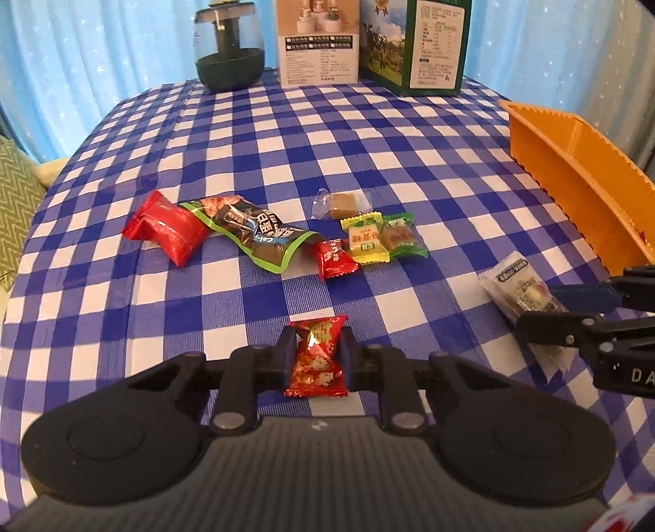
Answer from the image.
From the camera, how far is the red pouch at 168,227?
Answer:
around 206 millimeters
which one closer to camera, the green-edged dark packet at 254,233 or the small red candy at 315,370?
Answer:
the small red candy
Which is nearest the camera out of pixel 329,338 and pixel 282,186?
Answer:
pixel 329,338
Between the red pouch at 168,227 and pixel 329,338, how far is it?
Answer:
around 146 millimeters
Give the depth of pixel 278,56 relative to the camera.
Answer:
around 413 millimeters
